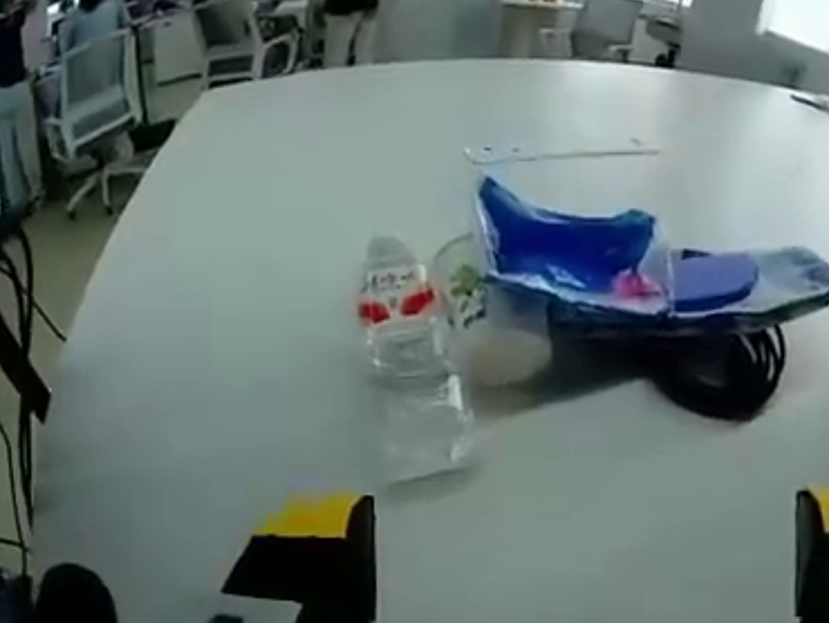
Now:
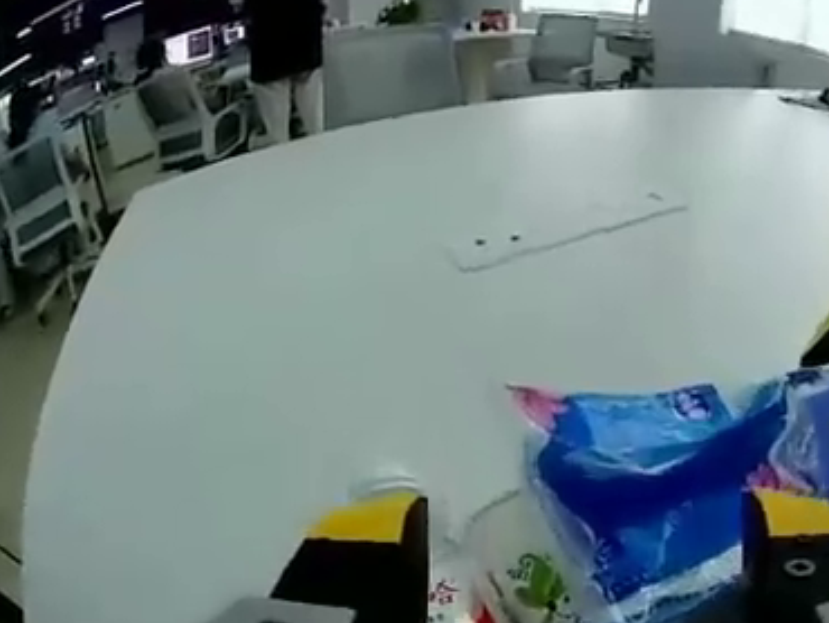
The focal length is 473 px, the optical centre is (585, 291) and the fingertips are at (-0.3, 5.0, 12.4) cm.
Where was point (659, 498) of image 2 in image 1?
[547, 247]
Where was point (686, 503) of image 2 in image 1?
[567, 261]
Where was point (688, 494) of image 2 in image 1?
[570, 256]
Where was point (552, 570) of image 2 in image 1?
[476, 274]
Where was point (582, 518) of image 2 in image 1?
[497, 230]
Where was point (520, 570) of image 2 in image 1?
[457, 276]
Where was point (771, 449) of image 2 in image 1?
[640, 263]
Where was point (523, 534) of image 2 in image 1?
[465, 258]
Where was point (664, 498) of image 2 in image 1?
[551, 249]
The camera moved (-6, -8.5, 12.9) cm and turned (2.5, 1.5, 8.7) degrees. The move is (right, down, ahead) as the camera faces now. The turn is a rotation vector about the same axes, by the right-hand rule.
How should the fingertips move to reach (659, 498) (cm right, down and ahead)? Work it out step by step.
Same point in image 1: (547, 247)
Lens distortion: too large to triangulate
Depth ~ 15.5 cm
Right of the camera ~ 2.6 cm
Down from the camera ~ 7.3 cm
Offset = (right, down, depth) - fingertips = (2.6, 7.3, 15.5) - (-0.3, 5.0, 12.4) = (2.9, 2.3, 3.1) cm
Between the fingers? no
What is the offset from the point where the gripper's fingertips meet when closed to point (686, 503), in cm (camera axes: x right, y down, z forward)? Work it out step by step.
Same point in image 1: (567, 261)
Lens distortion: too large to triangulate
Depth ~ 16.4 cm
Right of the camera ~ 3.8 cm
Down from the camera ~ 8.0 cm
Offset = (right, down, depth) - fingertips = (3.8, 8.0, 16.4) - (-0.3, 5.0, 12.4) = (4.1, 3.0, 4.0) cm
Between the fingers? no
